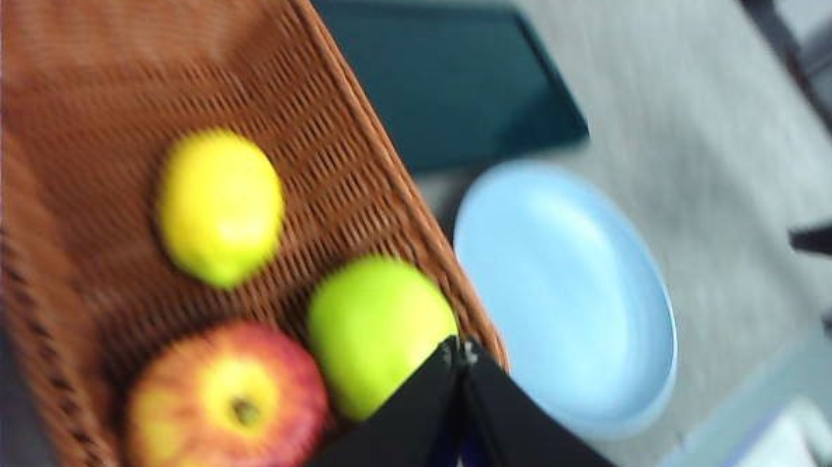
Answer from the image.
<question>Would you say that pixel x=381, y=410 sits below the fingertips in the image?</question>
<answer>Yes.</answer>
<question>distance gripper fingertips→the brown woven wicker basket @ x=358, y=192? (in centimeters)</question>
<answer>That's about 24.3 centimeters.</answer>
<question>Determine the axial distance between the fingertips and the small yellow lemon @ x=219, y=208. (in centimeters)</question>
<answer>15.9 centimeters forward.</answer>
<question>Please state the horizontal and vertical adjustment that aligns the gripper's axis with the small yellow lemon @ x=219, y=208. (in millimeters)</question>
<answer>Move 109 millimeters left and 20 millimeters down.</answer>
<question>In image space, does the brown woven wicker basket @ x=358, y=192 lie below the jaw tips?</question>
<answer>No.</answer>
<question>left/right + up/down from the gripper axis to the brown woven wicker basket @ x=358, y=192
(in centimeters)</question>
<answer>It's 5.8 centimeters left and 3.6 centimeters down.</answer>
